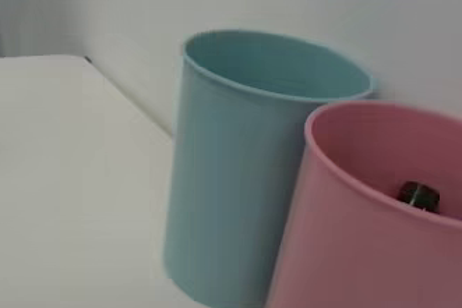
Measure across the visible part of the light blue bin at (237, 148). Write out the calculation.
Real size ~ 25.9 cm
Edges: (172, 278), (293, 40)
Size in pixels = sqrt((293 - 172)**2 + (278 - 40)**2) = 267 px
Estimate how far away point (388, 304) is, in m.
0.327
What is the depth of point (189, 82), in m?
0.438
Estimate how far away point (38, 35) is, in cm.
120.3
